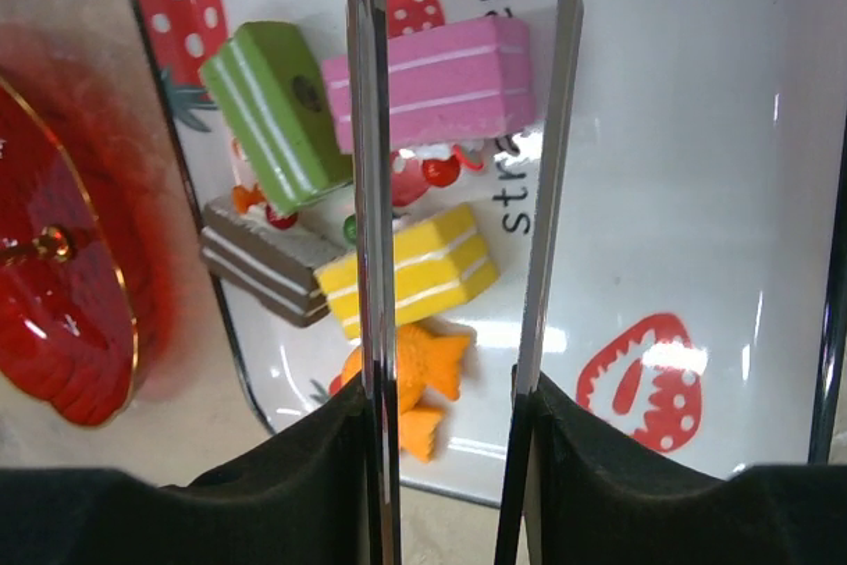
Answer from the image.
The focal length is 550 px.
Prompt: Estimate the straight-line distance from the gripper tips to the gold handle at [53, 245]. Answer in inches. No need to be exact.
Response: 13

Prompt: Which way should the end effector shift to line up with the tray at [690, 270], left or right?
Response: right

